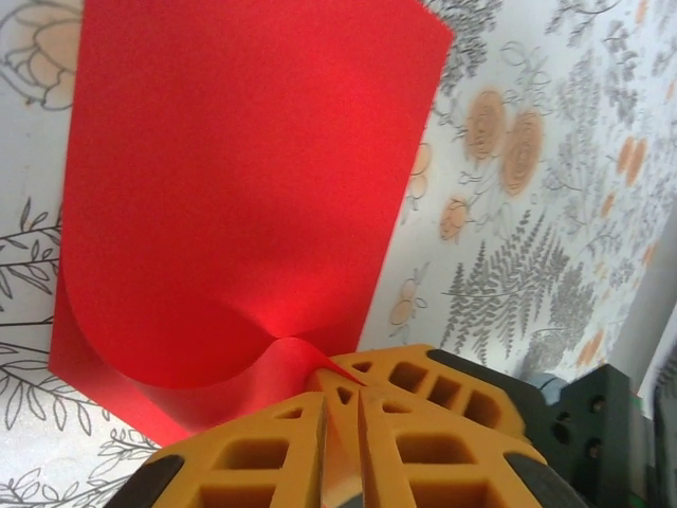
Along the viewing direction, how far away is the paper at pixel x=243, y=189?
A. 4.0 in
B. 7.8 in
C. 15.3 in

A. 4.0 in

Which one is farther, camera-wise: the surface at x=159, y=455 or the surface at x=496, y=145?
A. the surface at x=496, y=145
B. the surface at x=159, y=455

A. the surface at x=496, y=145

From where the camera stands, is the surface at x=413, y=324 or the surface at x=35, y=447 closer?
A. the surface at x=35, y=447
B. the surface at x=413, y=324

A. the surface at x=35, y=447

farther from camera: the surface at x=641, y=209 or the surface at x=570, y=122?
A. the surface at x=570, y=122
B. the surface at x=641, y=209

B. the surface at x=641, y=209

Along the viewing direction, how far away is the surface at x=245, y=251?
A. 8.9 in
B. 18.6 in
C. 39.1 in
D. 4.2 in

D. 4.2 in

